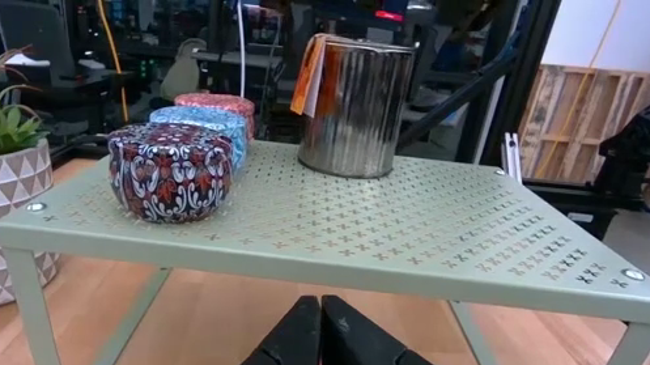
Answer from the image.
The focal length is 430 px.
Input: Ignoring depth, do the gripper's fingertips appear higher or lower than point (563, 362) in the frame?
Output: higher
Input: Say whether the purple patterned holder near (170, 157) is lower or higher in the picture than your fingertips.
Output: higher
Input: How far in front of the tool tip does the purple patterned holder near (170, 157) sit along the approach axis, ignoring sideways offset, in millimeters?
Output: approximately 87 mm
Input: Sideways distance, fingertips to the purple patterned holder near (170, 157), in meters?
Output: left 0.056 m
